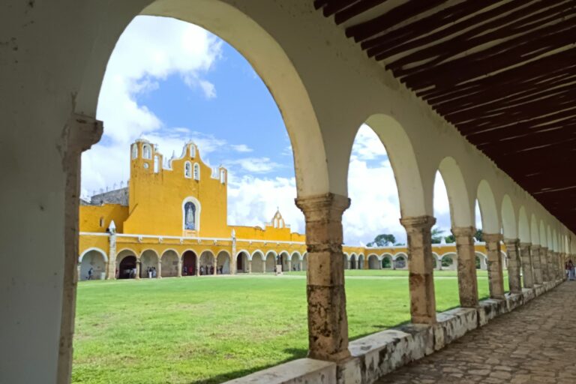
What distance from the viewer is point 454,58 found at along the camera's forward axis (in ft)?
16.6

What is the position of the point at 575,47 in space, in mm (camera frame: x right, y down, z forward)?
(3241, -1627, 4742)

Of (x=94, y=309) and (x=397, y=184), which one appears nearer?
(x=397, y=184)

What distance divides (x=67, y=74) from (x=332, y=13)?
282 centimetres

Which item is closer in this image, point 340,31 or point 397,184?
point 340,31

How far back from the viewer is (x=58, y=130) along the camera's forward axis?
1.88m

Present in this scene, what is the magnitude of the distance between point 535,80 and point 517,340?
12.1ft

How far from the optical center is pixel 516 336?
6453 millimetres

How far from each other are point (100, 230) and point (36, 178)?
33685 millimetres

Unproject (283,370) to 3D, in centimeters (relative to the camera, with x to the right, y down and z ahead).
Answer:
(-3, 141, 332)

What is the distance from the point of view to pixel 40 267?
1.78m

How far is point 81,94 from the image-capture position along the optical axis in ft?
6.54

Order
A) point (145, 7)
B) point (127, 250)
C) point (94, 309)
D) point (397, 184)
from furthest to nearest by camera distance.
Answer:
point (127, 250) → point (94, 309) → point (397, 184) → point (145, 7)

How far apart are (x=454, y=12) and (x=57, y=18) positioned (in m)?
3.51

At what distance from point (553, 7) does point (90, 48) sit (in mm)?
4129

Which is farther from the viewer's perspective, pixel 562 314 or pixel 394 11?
pixel 562 314

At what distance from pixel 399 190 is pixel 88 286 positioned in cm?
1972

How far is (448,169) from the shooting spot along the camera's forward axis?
7871mm

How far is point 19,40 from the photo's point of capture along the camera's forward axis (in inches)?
69.1

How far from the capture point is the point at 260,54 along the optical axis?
3615 millimetres

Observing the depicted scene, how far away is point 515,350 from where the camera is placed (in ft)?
17.9

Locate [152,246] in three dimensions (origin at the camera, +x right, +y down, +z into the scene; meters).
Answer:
(-10.57, 4.25, 32.88)

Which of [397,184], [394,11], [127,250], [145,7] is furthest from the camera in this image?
[127,250]
